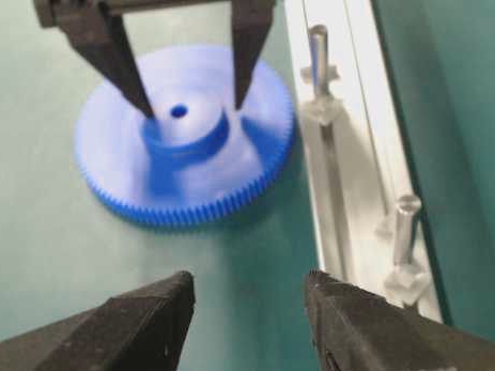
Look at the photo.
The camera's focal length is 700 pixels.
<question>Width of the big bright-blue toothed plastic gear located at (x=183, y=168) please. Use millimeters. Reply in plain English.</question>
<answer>The width across the big bright-blue toothed plastic gear located at (x=183, y=168) works out to 141 mm.</answer>
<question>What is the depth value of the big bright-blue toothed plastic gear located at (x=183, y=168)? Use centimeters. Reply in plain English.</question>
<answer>Looking through the camera, the big bright-blue toothed plastic gear located at (x=183, y=168) is about 43.1 cm away.</answer>
